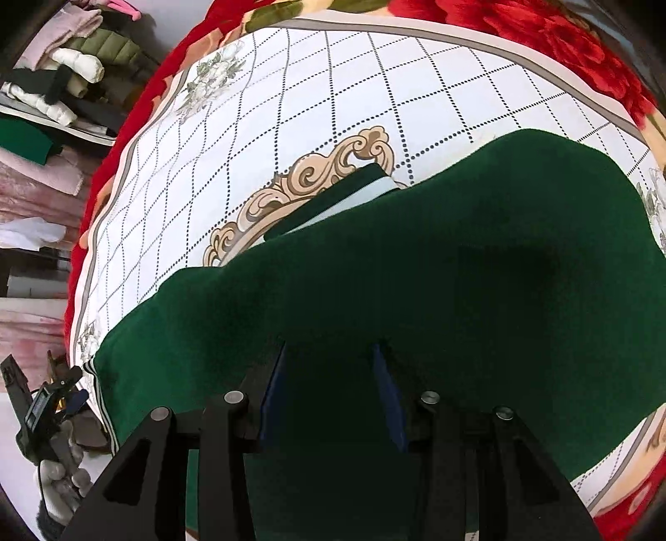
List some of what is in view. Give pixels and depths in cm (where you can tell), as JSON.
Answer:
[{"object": "striped cuff", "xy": [345, 195]}, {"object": "garment", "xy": [458, 216], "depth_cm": 11.9}]

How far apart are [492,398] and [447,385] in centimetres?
2.9

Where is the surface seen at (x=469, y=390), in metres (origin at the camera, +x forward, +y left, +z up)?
(0.107, -0.068, -0.053)

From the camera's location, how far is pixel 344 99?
22.0 cm

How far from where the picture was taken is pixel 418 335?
0.116 metres

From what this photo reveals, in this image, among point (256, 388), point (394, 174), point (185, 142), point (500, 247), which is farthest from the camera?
point (185, 142)

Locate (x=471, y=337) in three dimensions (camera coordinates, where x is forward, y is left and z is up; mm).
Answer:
(112, -68, -27)

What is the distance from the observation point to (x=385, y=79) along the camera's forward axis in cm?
21.1

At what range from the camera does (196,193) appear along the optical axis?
249 mm

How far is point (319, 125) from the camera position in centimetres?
22.3

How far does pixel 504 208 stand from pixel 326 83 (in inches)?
9.71

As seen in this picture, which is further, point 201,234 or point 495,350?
point 201,234

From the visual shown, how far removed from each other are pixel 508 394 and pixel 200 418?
0.140 meters

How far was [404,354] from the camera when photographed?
11.4cm

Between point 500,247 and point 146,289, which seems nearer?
point 500,247

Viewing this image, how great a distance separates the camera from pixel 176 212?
0.830 ft

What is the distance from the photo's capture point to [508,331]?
0.109m

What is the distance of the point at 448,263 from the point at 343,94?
225 millimetres
